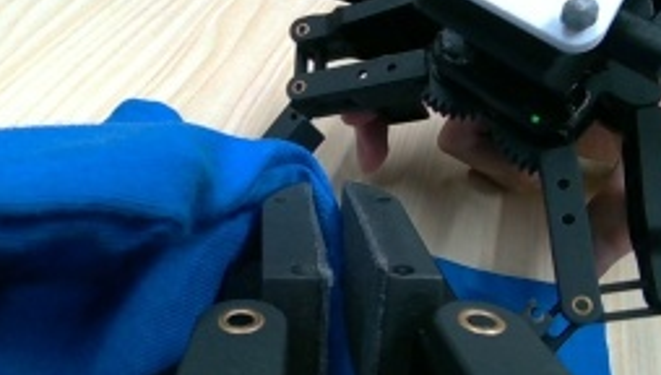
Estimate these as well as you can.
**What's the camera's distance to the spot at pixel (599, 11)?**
12.1 centimetres

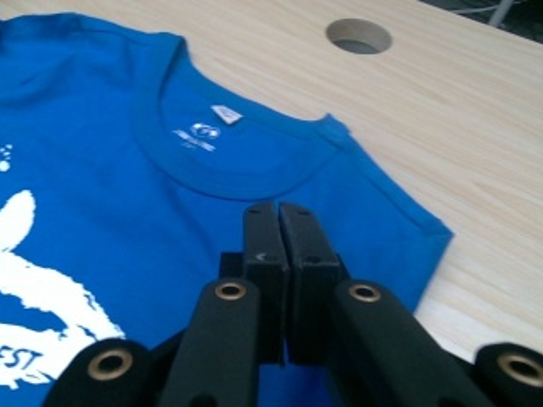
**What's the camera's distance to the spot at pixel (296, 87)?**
24.1 centimetres

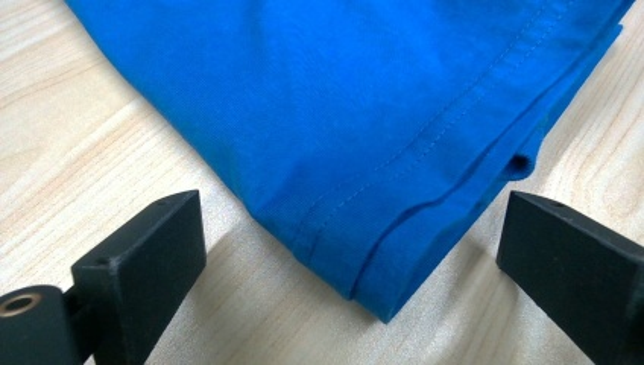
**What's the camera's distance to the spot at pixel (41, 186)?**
11.0 centimetres

